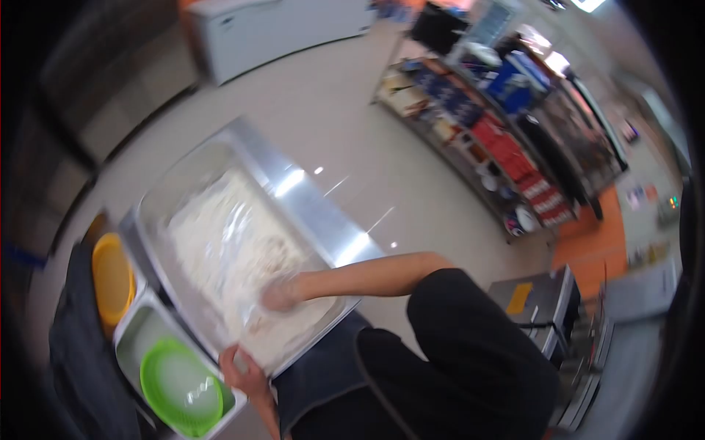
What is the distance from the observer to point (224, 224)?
0.55 m

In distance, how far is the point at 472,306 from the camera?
225mm

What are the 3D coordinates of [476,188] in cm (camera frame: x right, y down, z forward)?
(111.3, -35.6, 180.2)

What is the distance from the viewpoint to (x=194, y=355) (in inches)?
12.42

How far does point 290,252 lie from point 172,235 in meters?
0.35

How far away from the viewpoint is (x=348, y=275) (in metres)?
0.33

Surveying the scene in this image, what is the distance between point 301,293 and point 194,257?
1.202ft

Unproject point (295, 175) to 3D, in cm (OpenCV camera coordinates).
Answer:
(-16.8, -15.4, 64.6)

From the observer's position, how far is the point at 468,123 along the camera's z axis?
4.549 ft

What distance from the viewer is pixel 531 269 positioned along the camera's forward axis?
1.67 m

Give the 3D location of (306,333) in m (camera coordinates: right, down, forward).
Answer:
(-0.097, 0.227, 0.442)

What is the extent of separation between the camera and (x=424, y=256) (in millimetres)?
344

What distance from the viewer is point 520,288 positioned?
1.11m

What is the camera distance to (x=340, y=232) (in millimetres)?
631

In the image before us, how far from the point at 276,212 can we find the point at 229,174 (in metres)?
0.19
